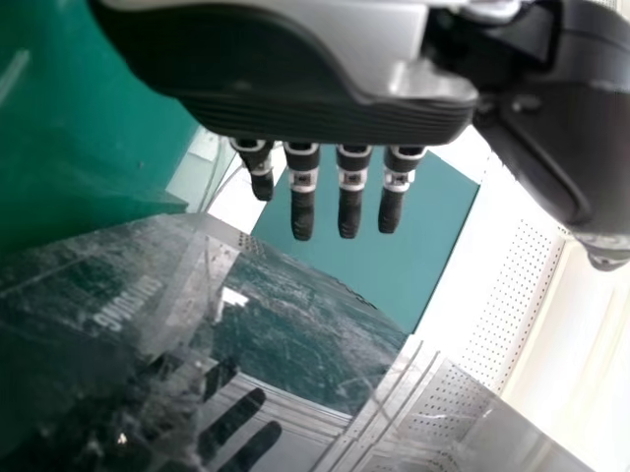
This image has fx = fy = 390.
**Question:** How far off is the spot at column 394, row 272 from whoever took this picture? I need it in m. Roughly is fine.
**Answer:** 0.86 m.

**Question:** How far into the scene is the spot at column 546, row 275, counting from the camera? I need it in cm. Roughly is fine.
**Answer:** 102 cm.

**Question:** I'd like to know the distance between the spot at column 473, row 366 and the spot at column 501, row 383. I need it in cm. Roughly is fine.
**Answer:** 15 cm.

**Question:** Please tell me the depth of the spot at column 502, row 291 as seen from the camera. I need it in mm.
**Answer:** 968 mm.

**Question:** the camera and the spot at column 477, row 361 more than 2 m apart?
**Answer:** No.

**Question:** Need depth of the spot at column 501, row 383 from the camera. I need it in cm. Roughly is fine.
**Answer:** 101 cm.

